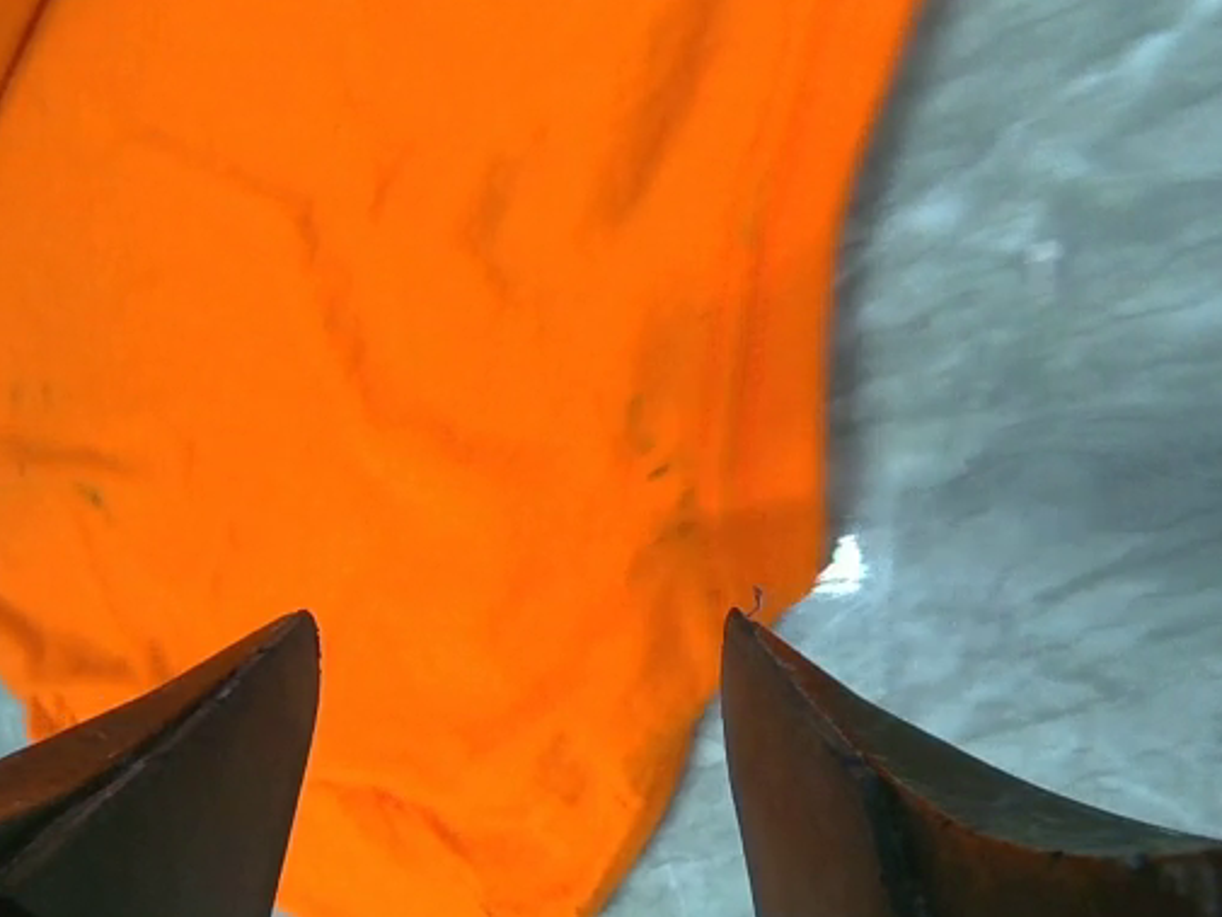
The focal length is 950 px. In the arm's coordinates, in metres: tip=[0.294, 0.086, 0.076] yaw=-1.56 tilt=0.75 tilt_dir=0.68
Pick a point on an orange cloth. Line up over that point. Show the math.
Orange cloth: at (371, 284)
Where the gripper would land: (663, 537)
Offset right in the image ≈ -0.073 m
Offset up in the image ≈ 0.049 m
Image right, in the arm's axes = (cos(yaw), sin(yaw)) = (cos(-1.56), sin(-1.56)) = (0.011, -1.000)
Image up, in the arm's axes = (-sin(yaw), cos(yaw)) = (1.000, 0.011)
Move = offset right × image right + offset up × image up = -0.073 × (0.011, -1.000) + 0.049 × (1.000, 0.011) = (0.048, 0.074) m
Goal = tip + move = (0.294, 0.086) + (0.048, 0.074) = (0.342, 0.160) m
Length of the move = √(0.048² + 0.074²) = 0.088 m
Already lined up (within 0.02 m)? 0.088 ≥ 0.02, so no
